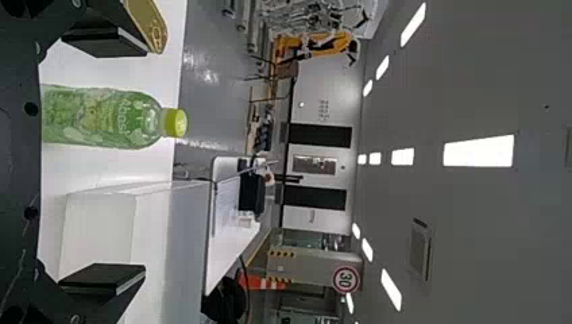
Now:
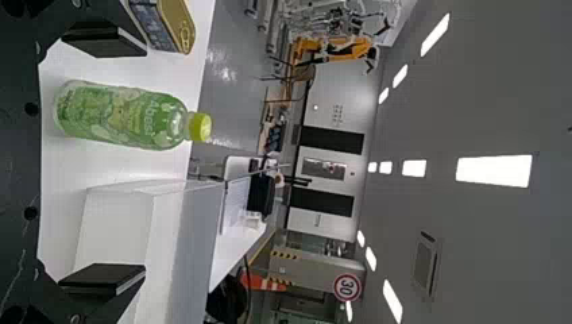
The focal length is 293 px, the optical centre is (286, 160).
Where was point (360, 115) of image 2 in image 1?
[346, 109]
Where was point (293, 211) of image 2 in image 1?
[287, 209]
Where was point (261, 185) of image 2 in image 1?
[250, 184]
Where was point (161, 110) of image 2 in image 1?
[134, 107]
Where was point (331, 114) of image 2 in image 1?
[317, 109]
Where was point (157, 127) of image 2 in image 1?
[131, 125]
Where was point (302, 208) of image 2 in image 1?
[296, 205]
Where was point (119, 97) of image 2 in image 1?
[90, 98]
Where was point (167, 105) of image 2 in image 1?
[140, 103]
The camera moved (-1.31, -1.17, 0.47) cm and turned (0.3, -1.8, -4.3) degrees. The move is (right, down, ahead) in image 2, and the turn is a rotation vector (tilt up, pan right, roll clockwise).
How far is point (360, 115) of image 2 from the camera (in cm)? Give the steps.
Match in image 1: (346, 109)
Lens distortion: small
Corrected for the turn = (346, 109) rotated by (-0.3, 1.8, 4.3) degrees = (359, 115)
Disparity in x = 359 - 360 = -1 px, too small to triangulate
Depth ~ 793.1 cm
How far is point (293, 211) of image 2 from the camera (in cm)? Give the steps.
Match in image 1: (287, 209)
Lens distortion: small
Corrected for the turn = (287, 209) rotated by (-0.3, 1.8, 4.3) degrees = (292, 211)
Disparity in x = 292 - 293 = -1 px, too small to triangulate
Depth ~ 770.9 cm
